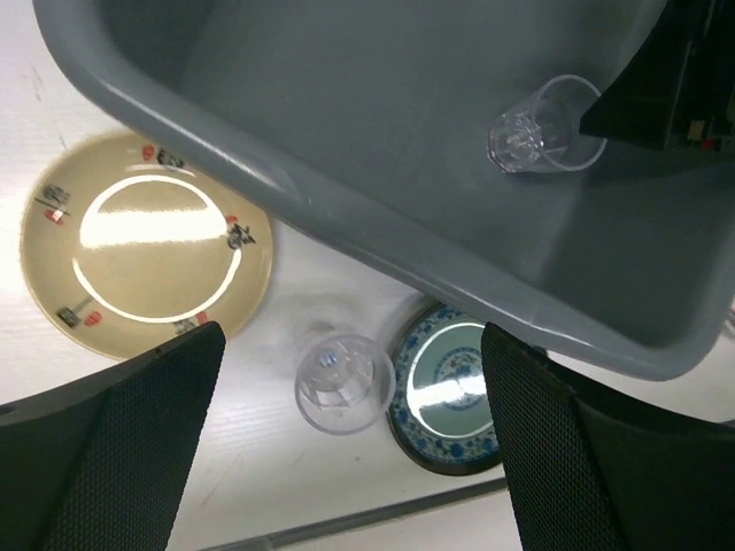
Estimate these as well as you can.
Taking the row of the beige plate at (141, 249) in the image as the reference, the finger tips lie below it.
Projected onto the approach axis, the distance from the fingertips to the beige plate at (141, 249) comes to 0.121m.
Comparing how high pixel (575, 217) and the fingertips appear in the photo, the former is higher.
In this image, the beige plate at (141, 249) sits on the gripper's left.
